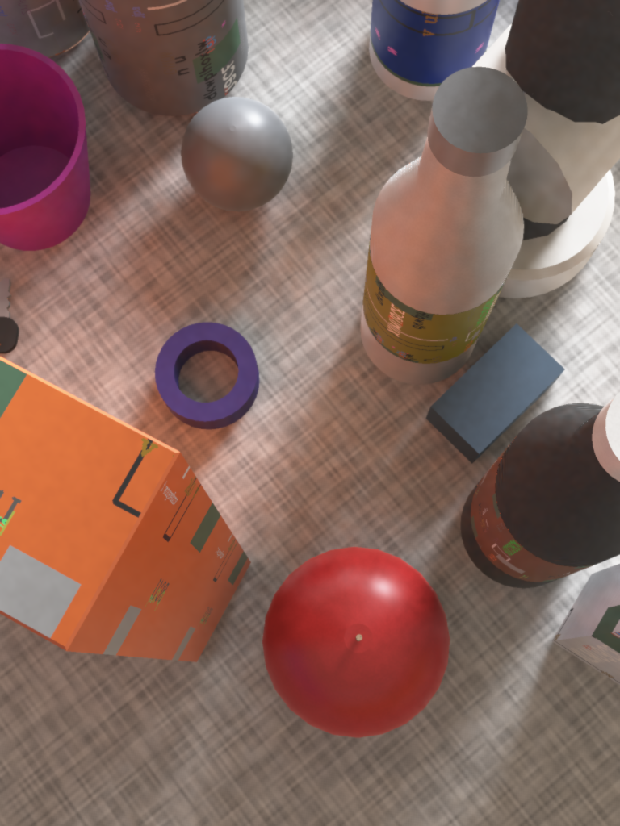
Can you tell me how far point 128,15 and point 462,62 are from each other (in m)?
0.173

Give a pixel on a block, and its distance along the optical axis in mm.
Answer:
(494, 393), 544 mm

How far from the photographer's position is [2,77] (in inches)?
21.65

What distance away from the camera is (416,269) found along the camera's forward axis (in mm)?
430

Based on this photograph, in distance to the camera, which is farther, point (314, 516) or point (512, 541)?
point (314, 516)

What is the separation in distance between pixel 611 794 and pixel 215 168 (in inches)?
13.86

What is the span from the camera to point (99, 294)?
23.05 inches

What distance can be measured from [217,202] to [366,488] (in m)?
0.161

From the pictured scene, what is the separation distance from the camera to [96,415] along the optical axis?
278mm

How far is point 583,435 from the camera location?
0.363 m

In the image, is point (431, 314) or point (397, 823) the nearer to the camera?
point (431, 314)

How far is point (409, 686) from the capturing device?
47.4 cm

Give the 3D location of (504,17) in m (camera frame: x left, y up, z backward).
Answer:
(-0.107, 0.218, -0.619)

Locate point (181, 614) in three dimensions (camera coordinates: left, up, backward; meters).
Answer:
(0.047, -0.074, -0.414)

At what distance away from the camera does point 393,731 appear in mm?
535

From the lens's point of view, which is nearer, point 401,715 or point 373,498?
point 401,715

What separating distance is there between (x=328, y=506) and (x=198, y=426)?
76 mm

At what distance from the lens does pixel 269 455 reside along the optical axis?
56.5 centimetres
